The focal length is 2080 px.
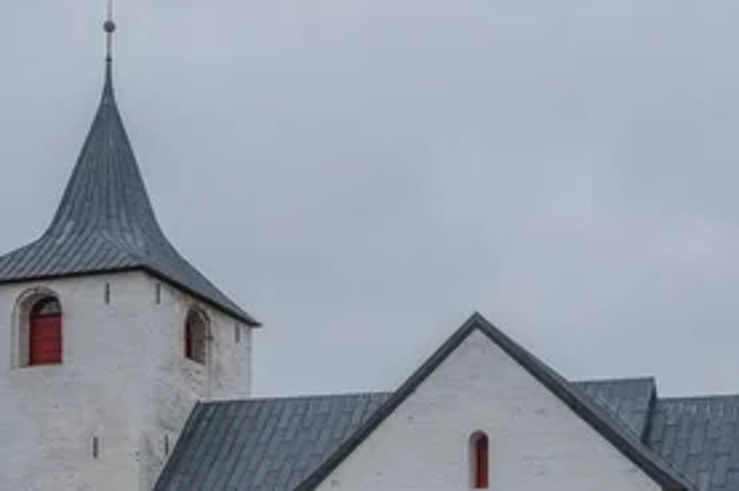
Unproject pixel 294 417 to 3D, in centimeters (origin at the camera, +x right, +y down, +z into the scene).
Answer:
(-142, 327, 3954)

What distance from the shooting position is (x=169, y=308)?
39.5 m

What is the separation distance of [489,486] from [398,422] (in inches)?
73.7

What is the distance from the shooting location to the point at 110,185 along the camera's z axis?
1637 inches

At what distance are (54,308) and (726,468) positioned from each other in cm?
1298

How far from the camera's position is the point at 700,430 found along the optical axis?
37.5 m

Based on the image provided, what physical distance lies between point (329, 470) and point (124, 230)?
9.21 meters

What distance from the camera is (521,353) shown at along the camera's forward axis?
3244 cm

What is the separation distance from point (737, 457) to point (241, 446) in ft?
30.6

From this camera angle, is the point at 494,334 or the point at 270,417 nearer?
the point at 494,334

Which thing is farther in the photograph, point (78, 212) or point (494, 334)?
point (78, 212)

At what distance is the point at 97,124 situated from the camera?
4219 centimetres

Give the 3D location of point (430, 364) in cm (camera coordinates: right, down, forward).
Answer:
(97, 189, 3304)

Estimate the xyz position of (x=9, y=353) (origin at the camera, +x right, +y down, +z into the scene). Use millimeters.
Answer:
(-6769, 2041, 39523)

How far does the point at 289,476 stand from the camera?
37689 millimetres

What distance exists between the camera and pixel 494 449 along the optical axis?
32439mm

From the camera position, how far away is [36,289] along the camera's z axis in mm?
39636

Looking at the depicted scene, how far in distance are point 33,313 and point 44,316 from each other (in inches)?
9.1

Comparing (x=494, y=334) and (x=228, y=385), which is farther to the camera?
(x=228, y=385)

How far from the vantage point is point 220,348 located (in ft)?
137

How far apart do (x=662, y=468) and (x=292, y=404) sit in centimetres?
1034
